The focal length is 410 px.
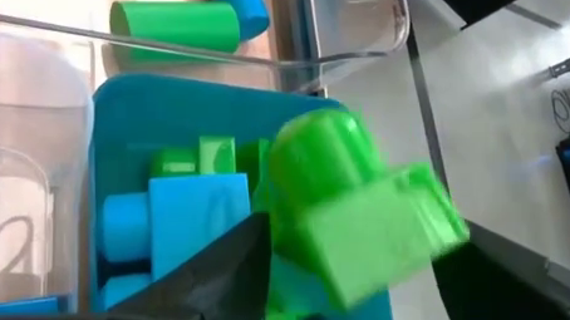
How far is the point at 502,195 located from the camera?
189.0 cm

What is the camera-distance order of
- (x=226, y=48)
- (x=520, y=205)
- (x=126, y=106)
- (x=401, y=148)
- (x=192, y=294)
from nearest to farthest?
(x=192, y=294) → (x=126, y=106) → (x=226, y=48) → (x=401, y=148) → (x=520, y=205)

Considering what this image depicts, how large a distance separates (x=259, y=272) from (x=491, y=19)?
8.877 ft

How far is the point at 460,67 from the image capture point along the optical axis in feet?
6.624

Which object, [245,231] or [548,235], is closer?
[245,231]

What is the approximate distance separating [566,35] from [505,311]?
11.865 ft

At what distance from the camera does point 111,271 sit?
0.152 m

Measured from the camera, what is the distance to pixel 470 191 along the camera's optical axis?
5.787 feet

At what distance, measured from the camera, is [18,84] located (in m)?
0.199

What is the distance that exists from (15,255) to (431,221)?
0.176 metres

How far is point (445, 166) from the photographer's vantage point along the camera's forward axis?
5.655ft

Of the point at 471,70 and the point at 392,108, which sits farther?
the point at 471,70

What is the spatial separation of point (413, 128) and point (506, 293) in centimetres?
170.0

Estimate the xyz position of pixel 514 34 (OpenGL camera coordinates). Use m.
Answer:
(1.420, 0.777, -2.456)

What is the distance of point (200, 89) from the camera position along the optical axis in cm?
18.0

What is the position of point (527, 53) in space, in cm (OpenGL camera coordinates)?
(152.9, 67.1, -248.8)

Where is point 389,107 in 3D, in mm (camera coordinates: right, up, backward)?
(428, 214, -1648)

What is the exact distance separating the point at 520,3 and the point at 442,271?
315.9 cm

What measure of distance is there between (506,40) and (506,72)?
0.249 metres

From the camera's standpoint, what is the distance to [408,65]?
1797mm

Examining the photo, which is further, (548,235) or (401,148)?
(548,235)

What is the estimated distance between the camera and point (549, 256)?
195.3cm

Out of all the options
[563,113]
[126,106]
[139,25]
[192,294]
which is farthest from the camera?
[563,113]
